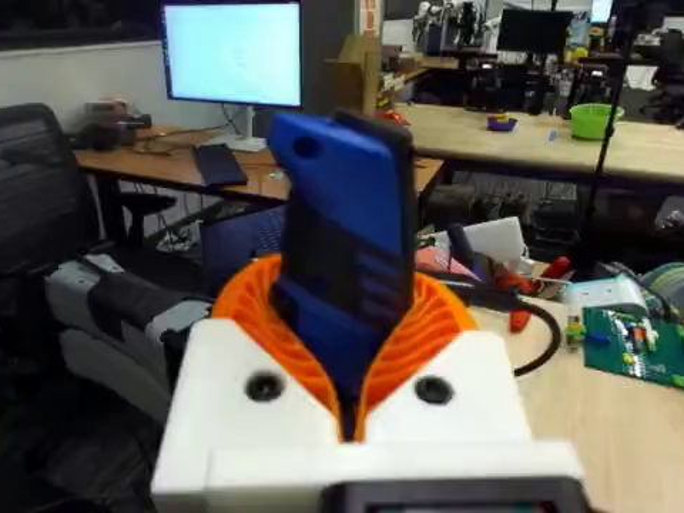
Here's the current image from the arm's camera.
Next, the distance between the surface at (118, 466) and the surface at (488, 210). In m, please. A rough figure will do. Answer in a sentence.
The direct distance between the surface at (118, 466) and the surface at (488, 210) works out to 2.07 m.
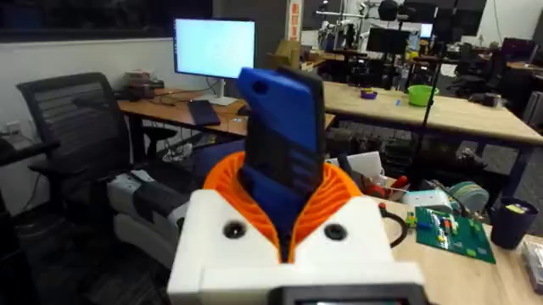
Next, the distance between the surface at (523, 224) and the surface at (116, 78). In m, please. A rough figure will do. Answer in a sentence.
The direct distance between the surface at (523, 224) and the surface at (116, 78) works out to 2.48 m.
